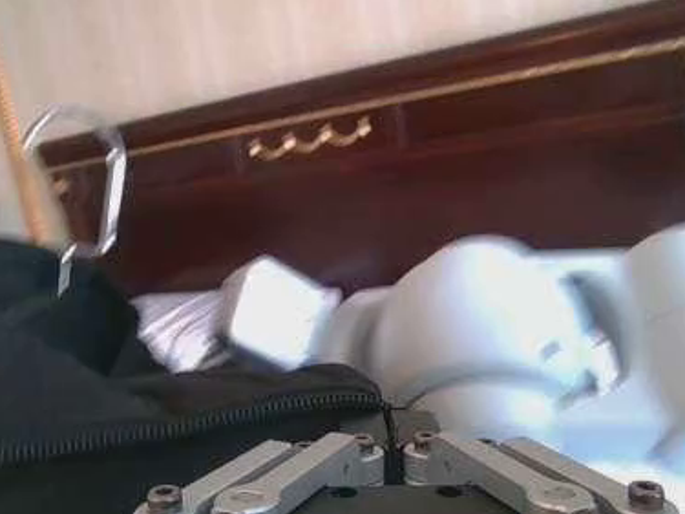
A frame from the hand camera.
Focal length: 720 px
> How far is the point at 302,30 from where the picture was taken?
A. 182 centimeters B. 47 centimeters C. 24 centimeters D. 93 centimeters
A
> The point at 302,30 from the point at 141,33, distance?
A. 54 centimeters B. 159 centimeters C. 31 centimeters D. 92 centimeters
A
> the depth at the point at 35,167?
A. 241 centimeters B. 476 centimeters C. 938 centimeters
A
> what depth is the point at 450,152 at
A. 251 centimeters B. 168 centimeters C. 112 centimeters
B
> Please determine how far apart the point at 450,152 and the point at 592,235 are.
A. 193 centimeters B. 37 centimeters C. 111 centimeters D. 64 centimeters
B
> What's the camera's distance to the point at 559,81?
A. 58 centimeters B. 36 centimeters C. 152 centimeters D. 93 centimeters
C
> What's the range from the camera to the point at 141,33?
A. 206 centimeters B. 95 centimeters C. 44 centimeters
A
